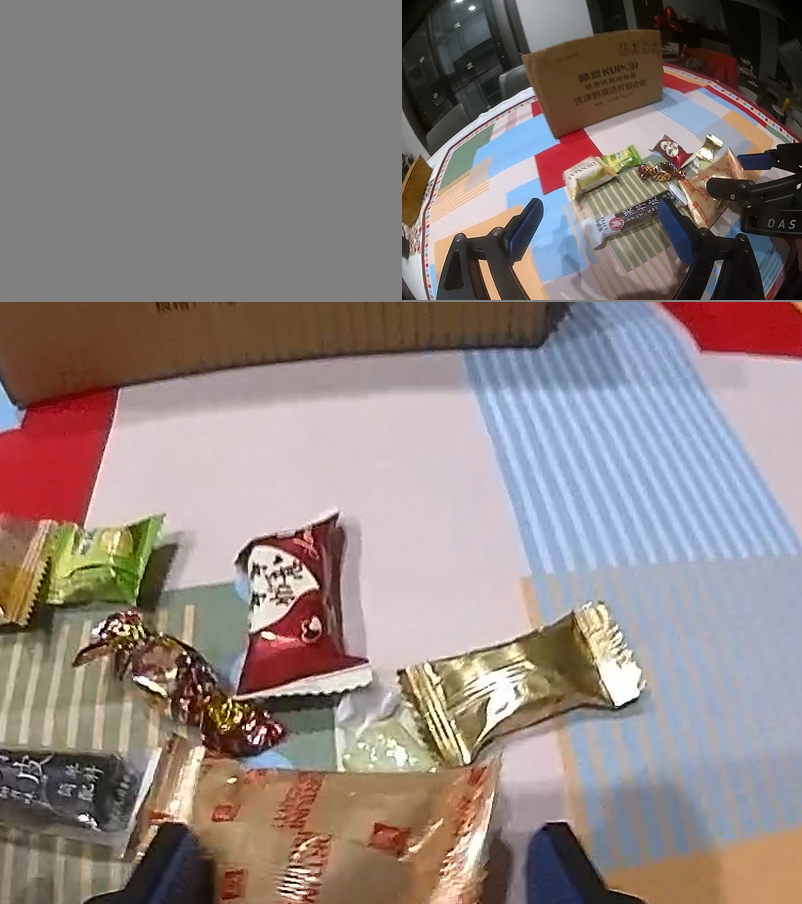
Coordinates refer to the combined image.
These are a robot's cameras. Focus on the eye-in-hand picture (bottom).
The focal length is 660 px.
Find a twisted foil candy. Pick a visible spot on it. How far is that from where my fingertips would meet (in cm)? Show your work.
Where the fingertips would meet: pixel (369, 838), depth ≈ 12.9 cm
Twisted foil candy: pixel (184, 686), depth ≈ 16.0 cm
Ahead = object depth - fingertip depth = 16.0 - 12.9 = 3.1 cm
Right of the fingertips ≈ -4.6 cm
Down from the fingertips ≈ -2.9 cm
Distance = √(ahead² + right² + down²) = √(3.1² + (-4.6)² + (-2.9)²) = 6.3 cm
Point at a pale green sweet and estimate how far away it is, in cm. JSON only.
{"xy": [379, 749], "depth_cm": 16.1}
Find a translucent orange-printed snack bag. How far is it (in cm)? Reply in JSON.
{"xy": [353, 881], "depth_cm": 10.2}
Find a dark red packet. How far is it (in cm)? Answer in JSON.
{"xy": [295, 610], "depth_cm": 16.2}
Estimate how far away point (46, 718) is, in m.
0.174
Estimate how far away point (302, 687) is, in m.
0.158
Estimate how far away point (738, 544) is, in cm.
18.4
